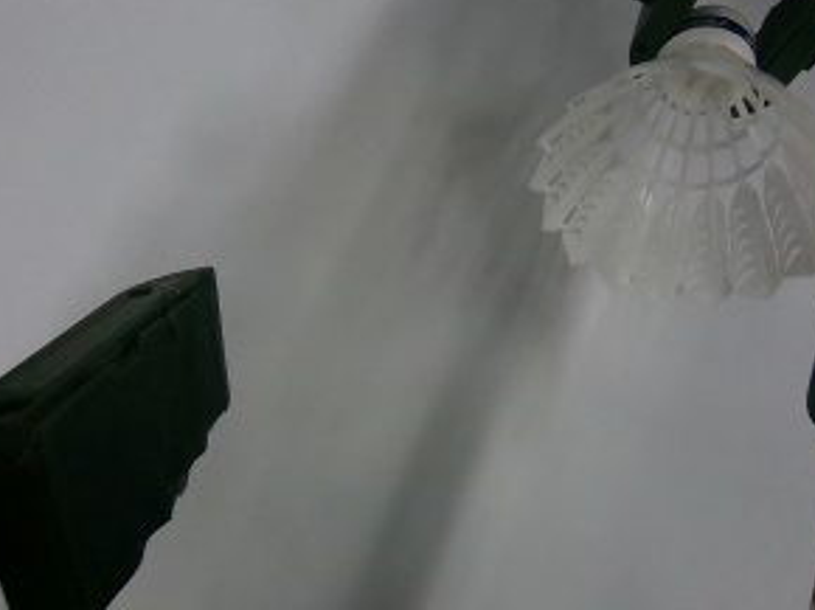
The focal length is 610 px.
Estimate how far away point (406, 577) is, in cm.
18.2
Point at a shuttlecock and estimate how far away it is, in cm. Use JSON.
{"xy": [689, 178], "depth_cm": 14.9}
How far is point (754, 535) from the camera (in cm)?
19.7
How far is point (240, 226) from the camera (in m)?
0.203
